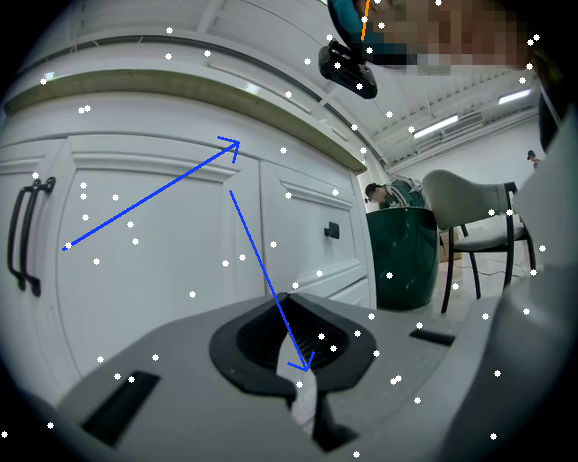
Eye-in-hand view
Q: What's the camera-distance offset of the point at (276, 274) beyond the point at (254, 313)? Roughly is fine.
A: Around 10cm deeper.
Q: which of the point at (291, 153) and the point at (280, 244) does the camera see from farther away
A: The point at (291, 153) is farther.
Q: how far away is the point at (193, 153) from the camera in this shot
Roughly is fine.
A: About 14cm from the camera.
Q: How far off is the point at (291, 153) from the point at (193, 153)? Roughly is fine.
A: Somewhere around 17cm.
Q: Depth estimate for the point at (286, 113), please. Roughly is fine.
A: The point at (286, 113) sits about 20cm away.
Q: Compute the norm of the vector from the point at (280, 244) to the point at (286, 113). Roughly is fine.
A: I'd say 23cm.
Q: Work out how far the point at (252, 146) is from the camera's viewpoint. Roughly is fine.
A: Somewhere near 19cm.
